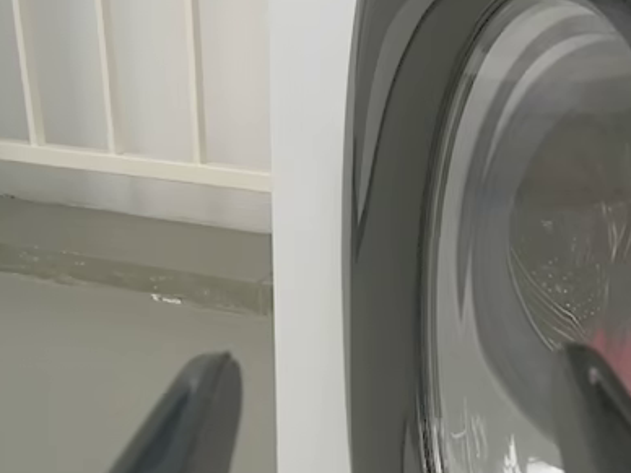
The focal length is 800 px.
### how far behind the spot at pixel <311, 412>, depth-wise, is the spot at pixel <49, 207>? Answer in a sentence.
From the camera, the spot at pixel <49, 207> is more distant than the spot at pixel <311, 412> by 4.6 ft.

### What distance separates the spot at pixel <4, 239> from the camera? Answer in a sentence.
From where the picture was taken, the spot at pixel <4, 239> is about 5.9 ft away.

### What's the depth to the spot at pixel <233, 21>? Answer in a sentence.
The distance from the camera to the spot at pixel <233, 21> comes out to 5.1 ft.

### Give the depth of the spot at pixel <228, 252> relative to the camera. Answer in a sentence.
The depth at the spot at pixel <228, 252> is 5.5 ft.

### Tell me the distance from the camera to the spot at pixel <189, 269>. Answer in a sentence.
The picture puts the spot at pixel <189, 269> at a depth of 5.3 ft.

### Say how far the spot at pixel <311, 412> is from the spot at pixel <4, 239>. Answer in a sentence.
Going straight from the spot at pixel <311, 412> to the spot at pixel <4, 239> covers 4.6 ft.

